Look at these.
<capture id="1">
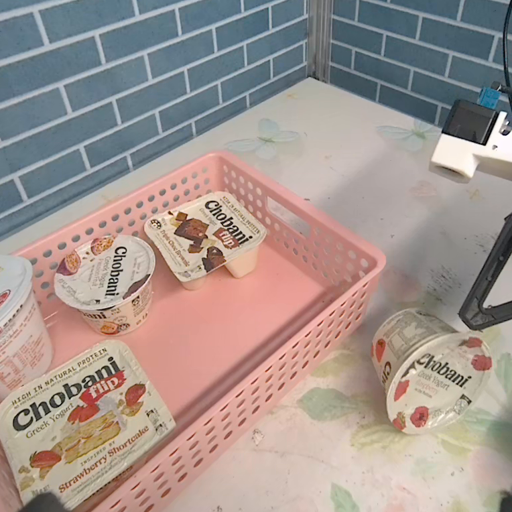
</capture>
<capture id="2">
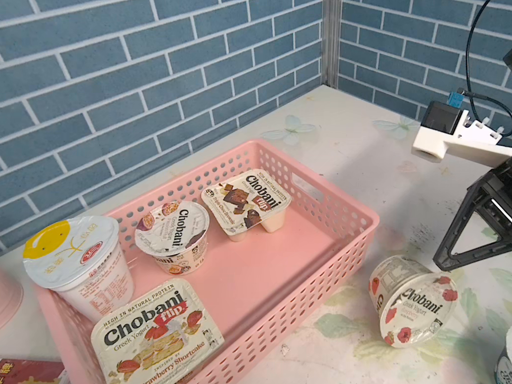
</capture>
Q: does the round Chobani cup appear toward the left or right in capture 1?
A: right
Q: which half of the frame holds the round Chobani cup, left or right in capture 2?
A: right
